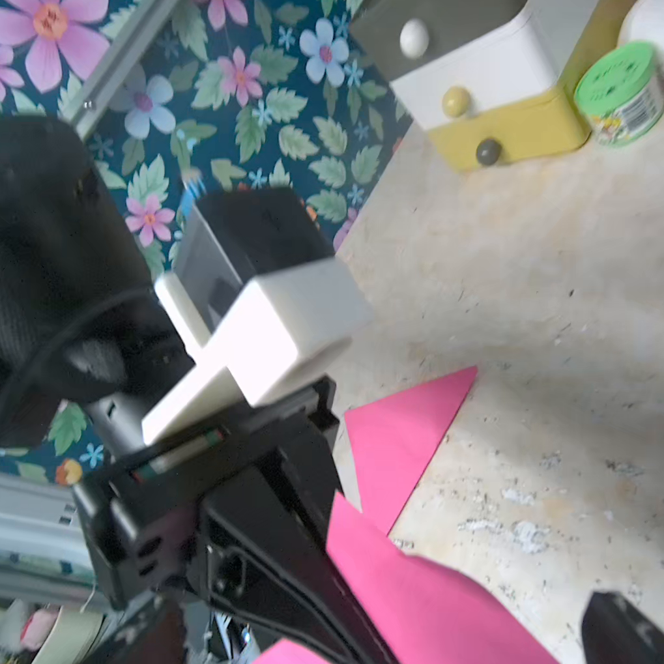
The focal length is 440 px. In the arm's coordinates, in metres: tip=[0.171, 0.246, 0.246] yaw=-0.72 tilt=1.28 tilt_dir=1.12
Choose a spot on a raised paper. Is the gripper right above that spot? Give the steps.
Raised paper: at (460, 635)
Where the gripper would land: (491, 651)
Offset right in the picture: about -0.008 m
Offset up in the picture: about 0.004 m
Picture right, in the arm's axes = (cos(yaw), sin(yaw)) = (cos(-0.72), sin(-0.72)) = (0.752, -0.659)
Picture up, in the arm's axes = (-sin(yaw), cos(yaw)) = (0.659, 0.752)
Move = offset right * picture right + offset up * picture up = -0.008 * (0.752, -0.659) + 0.004 * (0.659, 0.752) = (-0.003, 0.008) m
Goal = tip + move = (0.171, 0.246) + (-0.003, 0.008) = (0.168, 0.254) m
Distance to move = sqrt((-0.003)^2 + 0.008^2) = 0.009 m
Lined up (within 0.02 m)? 0.009 < 0.02, so yes
